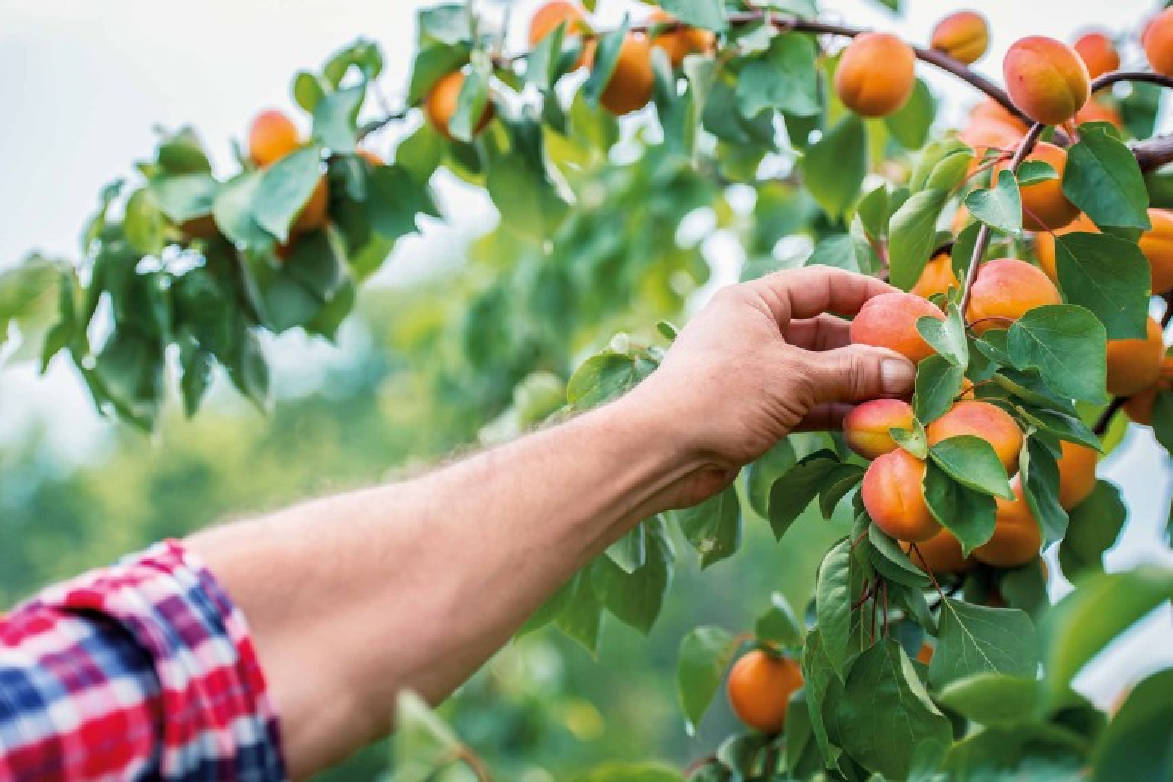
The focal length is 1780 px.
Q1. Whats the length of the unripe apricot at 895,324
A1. Roughly 4.2 centimetres

